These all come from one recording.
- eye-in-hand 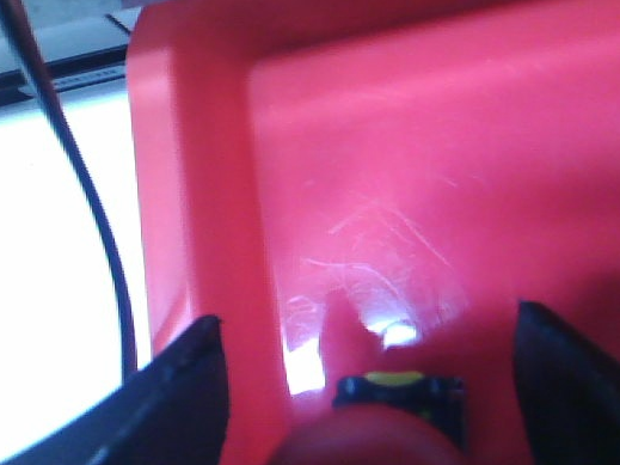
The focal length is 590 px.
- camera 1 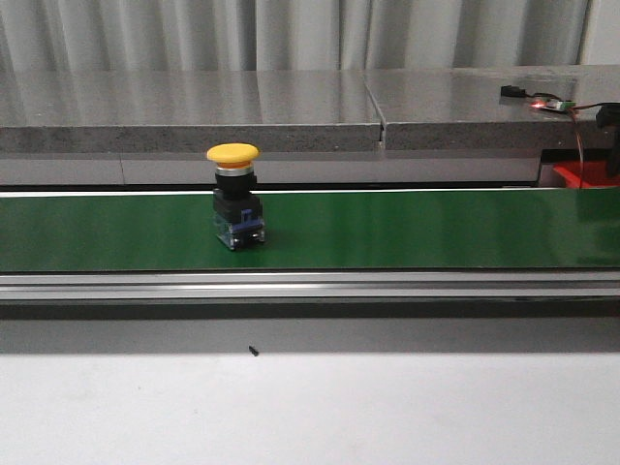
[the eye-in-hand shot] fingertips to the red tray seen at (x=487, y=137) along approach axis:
3 in.
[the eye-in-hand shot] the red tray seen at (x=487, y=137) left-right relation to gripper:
Right.
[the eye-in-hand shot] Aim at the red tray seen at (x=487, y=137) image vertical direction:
Up.
